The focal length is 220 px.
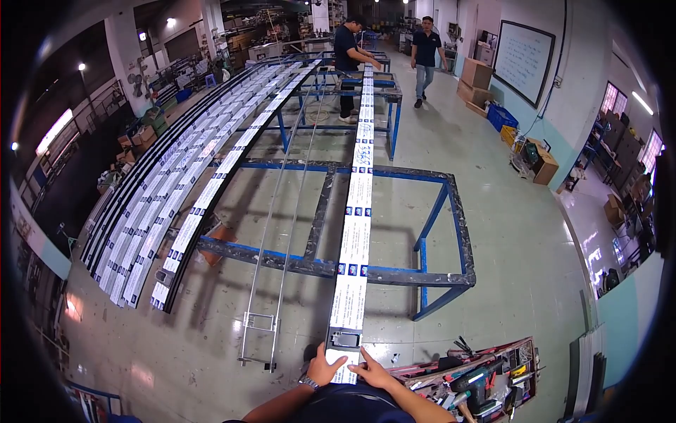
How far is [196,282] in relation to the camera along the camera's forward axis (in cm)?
145.7

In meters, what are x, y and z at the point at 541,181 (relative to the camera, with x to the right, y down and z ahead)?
(2.756, -0.319, 1.979)

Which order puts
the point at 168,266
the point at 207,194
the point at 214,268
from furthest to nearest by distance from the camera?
the point at 214,268
the point at 207,194
the point at 168,266

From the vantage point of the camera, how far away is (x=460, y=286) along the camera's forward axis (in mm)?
702

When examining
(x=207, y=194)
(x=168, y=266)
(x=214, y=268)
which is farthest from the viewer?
(x=214, y=268)

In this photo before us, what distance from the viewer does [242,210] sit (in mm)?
1898

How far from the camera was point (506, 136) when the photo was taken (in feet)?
8.50

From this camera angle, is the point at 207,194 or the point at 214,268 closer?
the point at 207,194

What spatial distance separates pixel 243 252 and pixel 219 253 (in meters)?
0.13

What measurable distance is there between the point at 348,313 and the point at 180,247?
0.75 meters

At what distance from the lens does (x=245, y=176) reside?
2156 millimetres

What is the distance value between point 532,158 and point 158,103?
614.0cm

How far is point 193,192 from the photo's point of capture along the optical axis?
2.07 m

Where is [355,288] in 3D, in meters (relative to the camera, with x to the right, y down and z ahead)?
(0.046, 0.269, 0.652)

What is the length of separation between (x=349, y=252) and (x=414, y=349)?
995 mm

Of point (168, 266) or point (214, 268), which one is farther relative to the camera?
point (214, 268)

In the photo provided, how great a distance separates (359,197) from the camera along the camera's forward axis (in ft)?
2.95

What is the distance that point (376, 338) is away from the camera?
1.22 m

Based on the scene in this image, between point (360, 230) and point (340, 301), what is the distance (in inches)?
10.99

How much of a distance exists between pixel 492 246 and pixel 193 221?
7.271 ft

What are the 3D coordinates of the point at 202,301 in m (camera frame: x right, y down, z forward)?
(-1.123, 0.788, 1.357)

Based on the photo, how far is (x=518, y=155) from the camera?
7.291 feet
